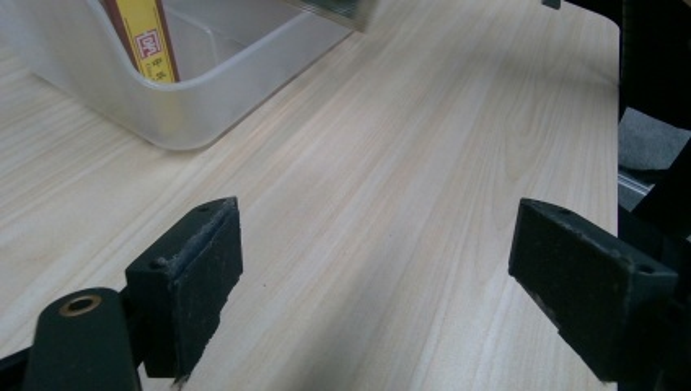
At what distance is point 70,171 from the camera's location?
6.86 inches

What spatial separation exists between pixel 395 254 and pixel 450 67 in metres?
0.187

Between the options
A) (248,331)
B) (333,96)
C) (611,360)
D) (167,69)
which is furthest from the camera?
(333,96)

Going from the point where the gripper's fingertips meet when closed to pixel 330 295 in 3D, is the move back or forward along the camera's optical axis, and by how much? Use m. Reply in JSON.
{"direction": "forward", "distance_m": 0.046}

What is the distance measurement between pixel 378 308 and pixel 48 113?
206mm

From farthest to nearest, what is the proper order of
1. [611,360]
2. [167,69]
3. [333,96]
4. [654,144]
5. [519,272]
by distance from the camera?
1. [654,144]
2. [333,96]
3. [167,69]
4. [519,272]
5. [611,360]

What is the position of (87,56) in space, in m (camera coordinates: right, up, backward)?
(-0.110, 0.059, -0.149)

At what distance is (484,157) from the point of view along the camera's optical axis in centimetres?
23.3

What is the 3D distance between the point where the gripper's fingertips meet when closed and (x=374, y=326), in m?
0.065

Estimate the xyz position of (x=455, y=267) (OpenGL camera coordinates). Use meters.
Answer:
(0.056, -0.037, -0.179)

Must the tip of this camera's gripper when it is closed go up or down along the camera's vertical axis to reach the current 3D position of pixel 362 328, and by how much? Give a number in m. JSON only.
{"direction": "down", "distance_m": 0.050}

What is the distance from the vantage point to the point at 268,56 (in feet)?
0.623

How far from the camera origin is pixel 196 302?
2.75 inches

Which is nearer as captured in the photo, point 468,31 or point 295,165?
point 295,165

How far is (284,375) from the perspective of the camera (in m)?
0.138

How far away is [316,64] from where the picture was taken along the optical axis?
10.36 inches

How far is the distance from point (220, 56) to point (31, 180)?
5.40 inches

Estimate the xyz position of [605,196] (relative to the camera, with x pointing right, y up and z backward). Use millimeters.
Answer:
(171, 0, -231)

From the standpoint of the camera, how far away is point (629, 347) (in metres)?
0.064

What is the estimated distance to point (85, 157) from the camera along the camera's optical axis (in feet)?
0.593

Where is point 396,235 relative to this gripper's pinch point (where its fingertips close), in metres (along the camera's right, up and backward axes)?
(0.017, -0.013, -0.072)

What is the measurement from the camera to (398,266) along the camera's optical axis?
17.5cm

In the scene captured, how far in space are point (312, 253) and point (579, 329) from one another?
0.386 ft

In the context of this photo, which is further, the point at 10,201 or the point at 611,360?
the point at 10,201

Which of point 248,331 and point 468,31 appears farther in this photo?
point 468,31

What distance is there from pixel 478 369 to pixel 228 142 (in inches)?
6.73

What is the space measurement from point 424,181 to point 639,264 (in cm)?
15.1
